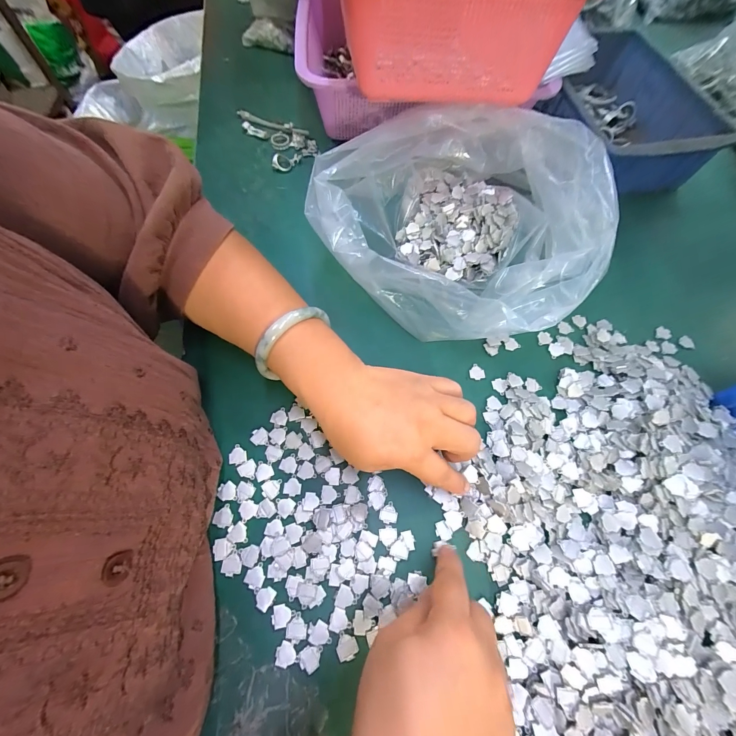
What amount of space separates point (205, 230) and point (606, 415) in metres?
0.365

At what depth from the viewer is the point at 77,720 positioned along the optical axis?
12.6 cm

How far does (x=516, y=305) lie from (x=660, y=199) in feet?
1.011

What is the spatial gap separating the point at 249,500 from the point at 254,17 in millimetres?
694

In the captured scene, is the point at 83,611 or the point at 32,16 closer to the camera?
the point at 83,611

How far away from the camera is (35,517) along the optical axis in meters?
0.133

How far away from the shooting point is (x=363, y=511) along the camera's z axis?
0.847ft

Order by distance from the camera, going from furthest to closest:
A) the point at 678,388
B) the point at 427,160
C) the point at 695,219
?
the point at 695,219 > the point at 427,160 > the point at 678,388

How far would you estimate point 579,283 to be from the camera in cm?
28.4

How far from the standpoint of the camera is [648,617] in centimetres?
22.0

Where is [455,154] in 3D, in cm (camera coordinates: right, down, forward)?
(9.6, -23.4, 35.6)

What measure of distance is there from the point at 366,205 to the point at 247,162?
6.82 inches

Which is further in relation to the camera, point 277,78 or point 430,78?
point 277,78

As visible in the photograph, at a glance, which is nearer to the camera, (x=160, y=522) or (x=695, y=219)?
(x=160, y=522)

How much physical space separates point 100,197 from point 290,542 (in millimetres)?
259

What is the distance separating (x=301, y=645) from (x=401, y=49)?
51.7cm

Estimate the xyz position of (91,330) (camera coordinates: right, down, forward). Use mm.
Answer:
(-142, -19, 167)

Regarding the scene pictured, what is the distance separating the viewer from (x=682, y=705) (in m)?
0.201

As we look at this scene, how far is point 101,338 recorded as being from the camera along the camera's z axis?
0.557 feet

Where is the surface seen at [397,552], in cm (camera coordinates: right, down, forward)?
(2.3, 14.1, 24.8)

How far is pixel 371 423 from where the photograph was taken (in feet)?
0.721

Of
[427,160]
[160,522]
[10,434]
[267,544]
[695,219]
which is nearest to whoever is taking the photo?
[10,434]

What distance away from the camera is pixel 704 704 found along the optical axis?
0.201 meters
